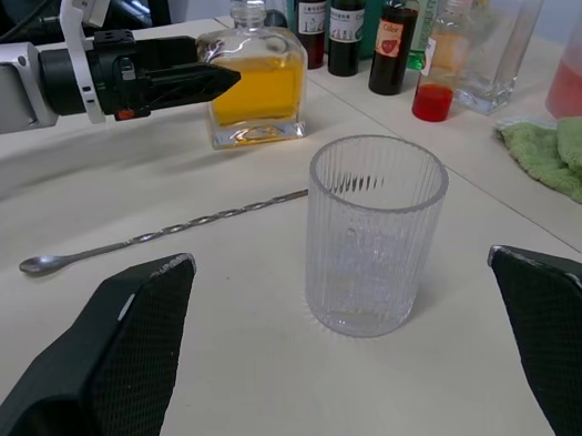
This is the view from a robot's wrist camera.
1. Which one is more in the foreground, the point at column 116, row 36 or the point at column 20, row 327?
The point at column 20, row 327.
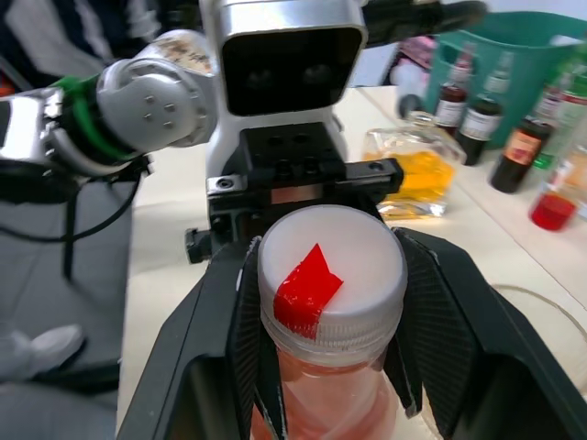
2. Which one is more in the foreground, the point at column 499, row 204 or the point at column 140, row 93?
The point at column 140, row 93.
